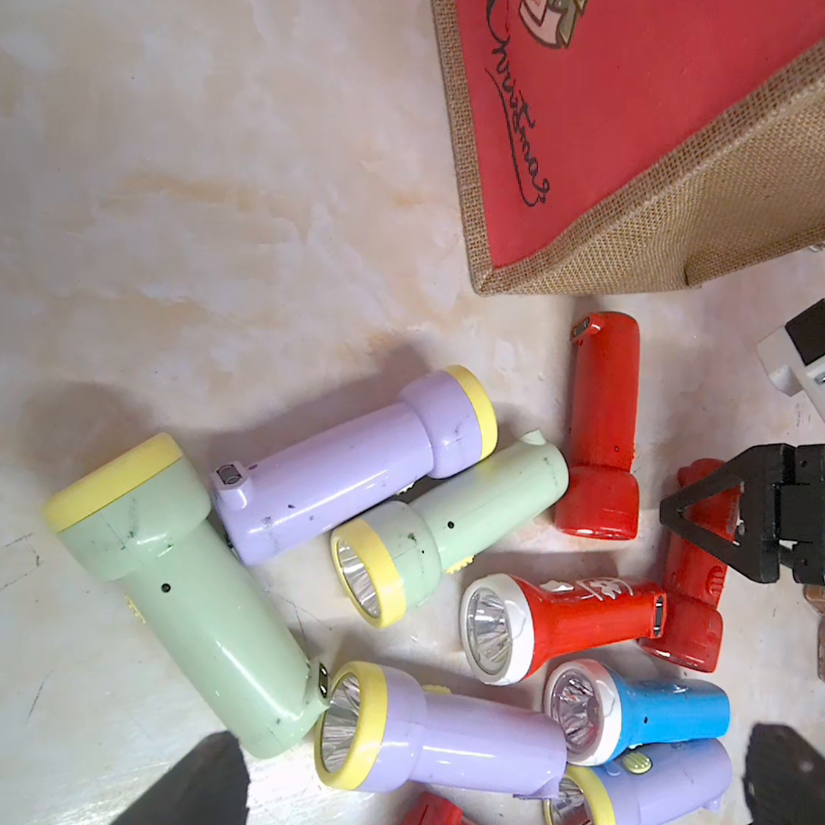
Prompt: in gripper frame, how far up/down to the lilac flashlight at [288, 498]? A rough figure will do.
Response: down: 30 mm

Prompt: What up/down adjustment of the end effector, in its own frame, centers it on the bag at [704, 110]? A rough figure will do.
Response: up: 96 mm

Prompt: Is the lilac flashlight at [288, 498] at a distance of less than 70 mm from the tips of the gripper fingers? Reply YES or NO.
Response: NO

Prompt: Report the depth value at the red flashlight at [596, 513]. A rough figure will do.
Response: ~302 mm

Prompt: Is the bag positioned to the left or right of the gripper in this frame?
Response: right

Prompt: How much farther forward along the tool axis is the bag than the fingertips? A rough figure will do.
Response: ~164 mm

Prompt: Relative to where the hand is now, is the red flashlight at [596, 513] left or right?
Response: right

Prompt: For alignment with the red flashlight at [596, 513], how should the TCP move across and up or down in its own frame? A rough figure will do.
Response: right: 56 mm / down: 78 mm

